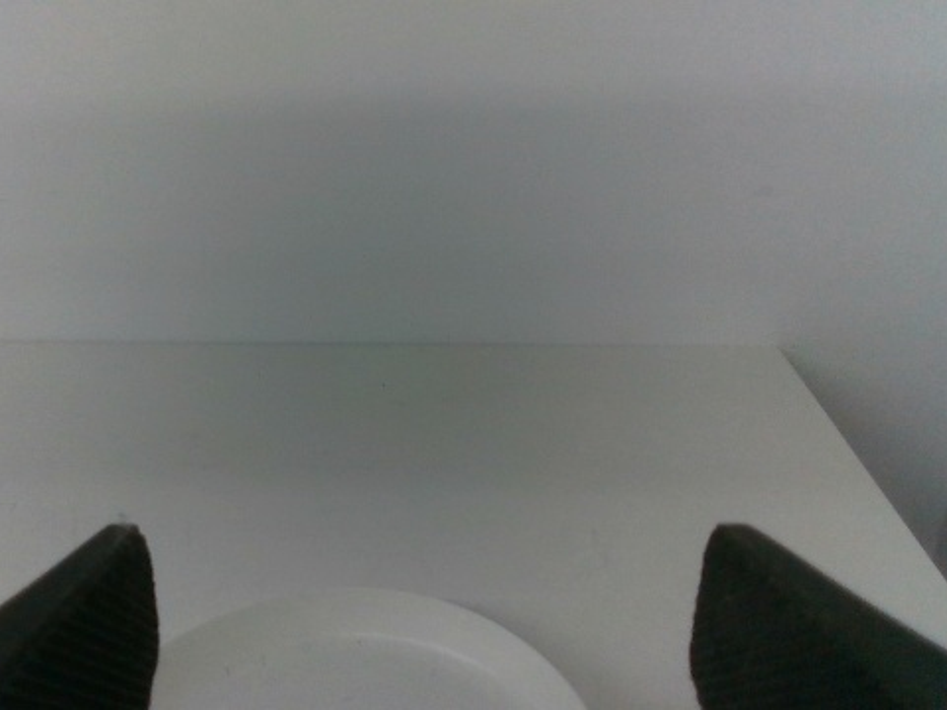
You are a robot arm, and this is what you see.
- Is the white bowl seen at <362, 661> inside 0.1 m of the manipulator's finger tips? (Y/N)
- N
